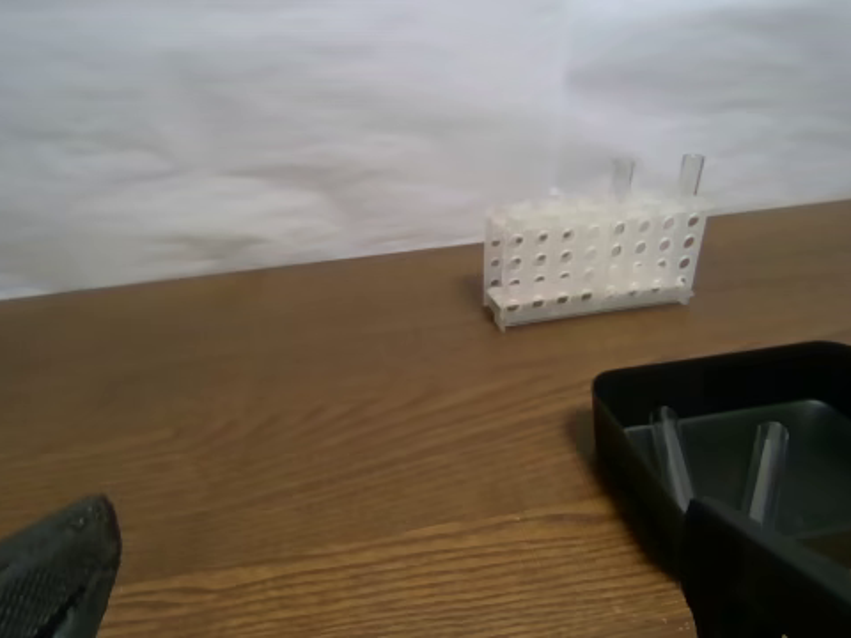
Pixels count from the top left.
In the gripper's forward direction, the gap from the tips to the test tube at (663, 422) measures 23.7 cm.
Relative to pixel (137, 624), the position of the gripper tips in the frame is higher.
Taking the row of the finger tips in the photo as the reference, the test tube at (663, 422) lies above it.
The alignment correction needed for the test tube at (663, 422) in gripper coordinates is 15.7 cm right and 14.7 cm down.
